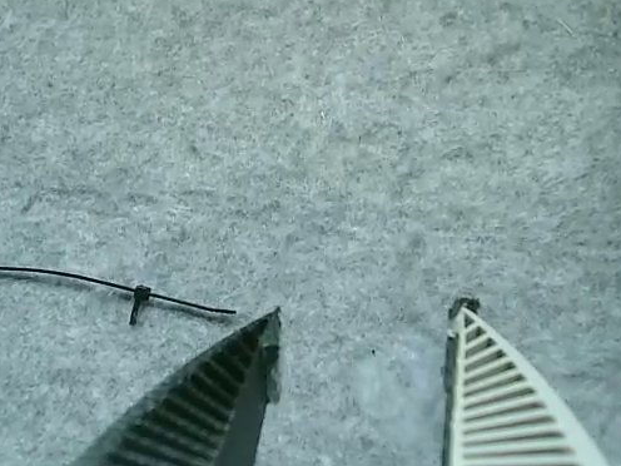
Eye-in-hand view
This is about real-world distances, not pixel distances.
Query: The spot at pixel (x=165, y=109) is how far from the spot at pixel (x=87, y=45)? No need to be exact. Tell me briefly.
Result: About 0.05 meters apart.
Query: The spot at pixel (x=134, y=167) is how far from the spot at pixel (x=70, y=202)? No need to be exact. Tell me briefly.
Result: About 0.03 meters apart.
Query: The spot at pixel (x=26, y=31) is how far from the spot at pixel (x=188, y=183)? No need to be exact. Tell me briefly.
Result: About 0.11 meters apart.
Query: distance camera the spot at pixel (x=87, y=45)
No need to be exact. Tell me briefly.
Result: I'd estimate 0.24 meters.
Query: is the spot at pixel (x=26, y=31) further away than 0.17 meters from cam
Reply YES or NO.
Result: YES
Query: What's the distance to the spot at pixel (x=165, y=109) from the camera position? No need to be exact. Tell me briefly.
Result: Its depth is about 0.22 meters.
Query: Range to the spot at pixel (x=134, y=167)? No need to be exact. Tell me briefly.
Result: That's 0.22 meters.
